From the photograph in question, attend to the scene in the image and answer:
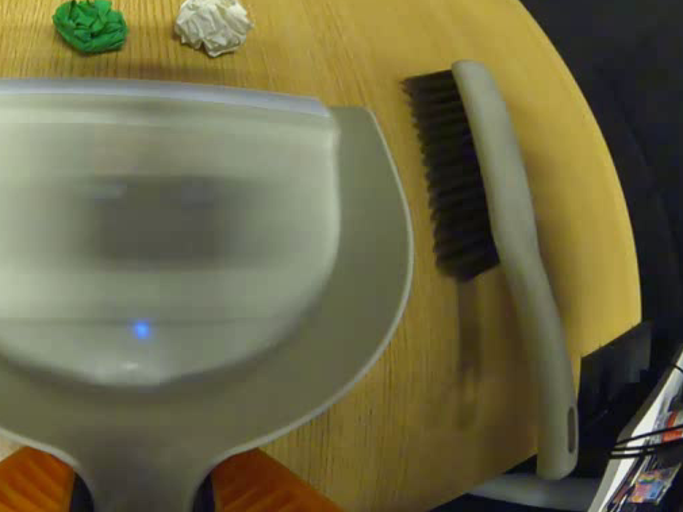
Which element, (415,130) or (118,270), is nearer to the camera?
(118,270)

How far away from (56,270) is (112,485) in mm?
78

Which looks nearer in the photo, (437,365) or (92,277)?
(92,277)

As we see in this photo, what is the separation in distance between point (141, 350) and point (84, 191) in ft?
0.208

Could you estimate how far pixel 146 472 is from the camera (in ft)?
0.291

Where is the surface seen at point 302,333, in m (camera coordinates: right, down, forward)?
(-0.012, 0.030, 0.147)

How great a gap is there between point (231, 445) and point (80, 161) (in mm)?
113

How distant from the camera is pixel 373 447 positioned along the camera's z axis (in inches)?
7.36

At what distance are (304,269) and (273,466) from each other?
3.06 inches

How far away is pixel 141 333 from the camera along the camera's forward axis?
0.406 ft

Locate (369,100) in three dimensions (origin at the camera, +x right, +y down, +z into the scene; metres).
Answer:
(0.022, -0.093, 0.225)

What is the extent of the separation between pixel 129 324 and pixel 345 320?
7.0 centimetres

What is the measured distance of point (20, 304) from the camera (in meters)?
0.104

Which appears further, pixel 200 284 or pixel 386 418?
pixel 386 418

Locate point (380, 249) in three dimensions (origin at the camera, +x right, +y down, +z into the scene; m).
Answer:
(0.014, -0.003, 0.152)

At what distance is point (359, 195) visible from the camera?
0.533 feet

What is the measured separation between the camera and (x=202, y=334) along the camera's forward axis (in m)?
0.134

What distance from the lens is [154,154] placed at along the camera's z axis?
0.134 meters

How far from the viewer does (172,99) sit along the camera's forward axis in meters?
0.133

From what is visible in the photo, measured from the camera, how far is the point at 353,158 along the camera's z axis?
6.51 inches

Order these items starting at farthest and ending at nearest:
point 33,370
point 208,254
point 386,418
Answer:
1. point 386,418
2. point 208,254
3. point 33,370

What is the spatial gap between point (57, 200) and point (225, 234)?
59mm

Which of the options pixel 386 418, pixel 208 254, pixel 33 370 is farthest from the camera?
pixel 386 418
